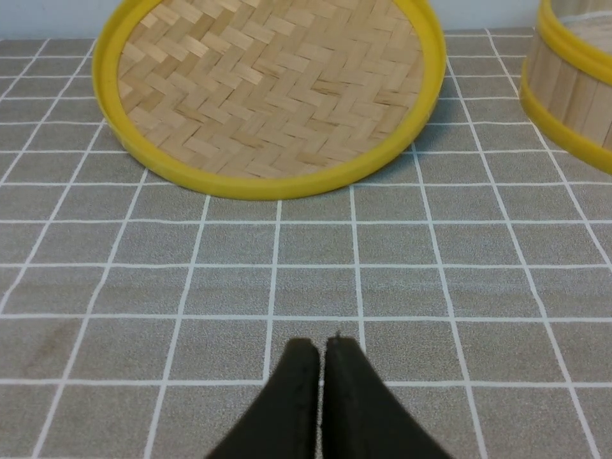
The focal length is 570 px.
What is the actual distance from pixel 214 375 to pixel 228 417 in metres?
0.024

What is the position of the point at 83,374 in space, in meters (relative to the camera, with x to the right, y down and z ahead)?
(-0.104, 0.068, 0.271)

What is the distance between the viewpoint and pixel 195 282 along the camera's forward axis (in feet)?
1.033

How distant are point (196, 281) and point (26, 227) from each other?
0.383 ft

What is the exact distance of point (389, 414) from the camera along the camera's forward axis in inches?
3.32

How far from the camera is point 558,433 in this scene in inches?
9.80

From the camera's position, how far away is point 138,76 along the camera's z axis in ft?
1.398

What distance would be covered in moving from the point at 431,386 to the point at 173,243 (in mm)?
167

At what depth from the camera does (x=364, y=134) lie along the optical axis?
1.315 feet

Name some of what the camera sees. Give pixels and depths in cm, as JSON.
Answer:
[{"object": "woven lid", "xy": [269, 95], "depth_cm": 43.7}]

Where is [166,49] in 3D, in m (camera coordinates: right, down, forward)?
(-0.107, -0.138, 0.443)

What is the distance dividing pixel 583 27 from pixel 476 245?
287mm

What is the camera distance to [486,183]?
15.21 inches

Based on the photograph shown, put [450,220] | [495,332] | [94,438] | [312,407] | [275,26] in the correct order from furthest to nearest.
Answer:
1. [275,26]
2. [450,220]
3. [495,332]
4. [94,438]
5. [312,407]

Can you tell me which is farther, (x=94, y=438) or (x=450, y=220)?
(x=450, y=220)

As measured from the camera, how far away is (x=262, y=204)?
0.366 m

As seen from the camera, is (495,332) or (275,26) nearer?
(495,332)

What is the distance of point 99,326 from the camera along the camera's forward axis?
0.292 meters
